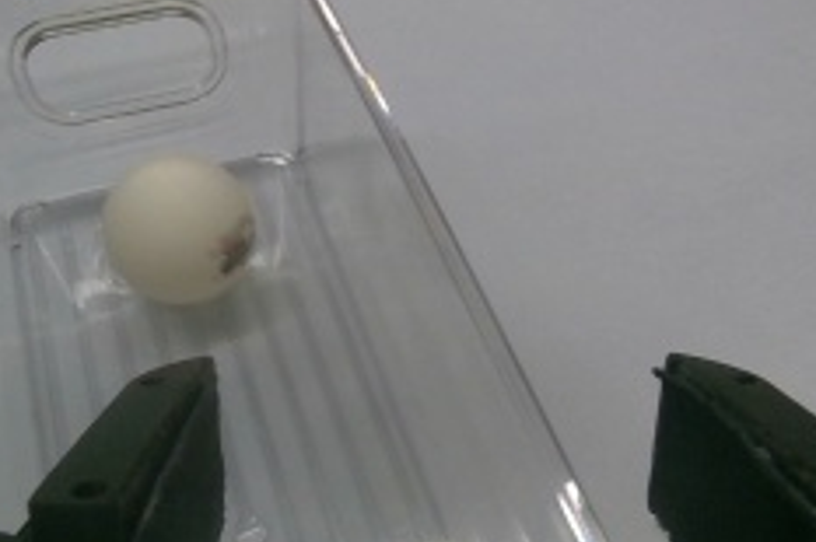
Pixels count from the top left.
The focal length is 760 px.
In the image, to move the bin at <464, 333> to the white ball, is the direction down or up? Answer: up
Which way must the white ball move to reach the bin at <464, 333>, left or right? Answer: right
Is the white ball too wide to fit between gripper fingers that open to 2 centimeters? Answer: Yes.
